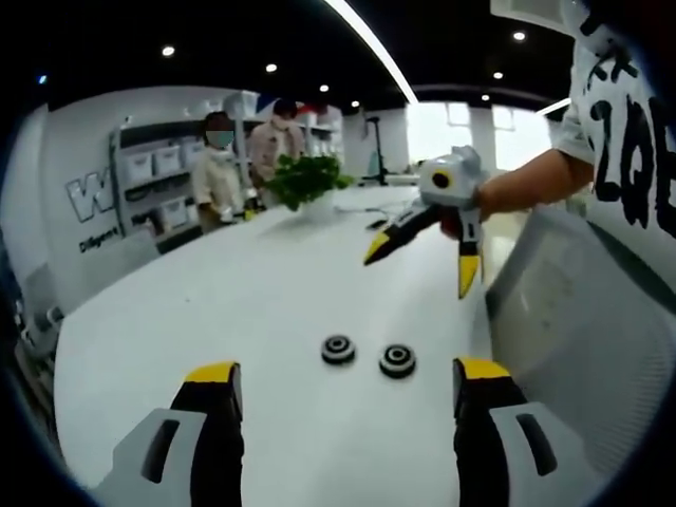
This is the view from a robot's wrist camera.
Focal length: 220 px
1. Which is closer to the camera if you compare point (x=468, y=393) and point (x=352, y=300)?
point (x=468, y=393)
2. depth of point (x=451, y=401)
Report lengths in centimetres. Leave out the unit.
18.7
3. What's the distance to point (x=528, y=286) from the camera position (centimetres)? Leave out the unit.
25.6
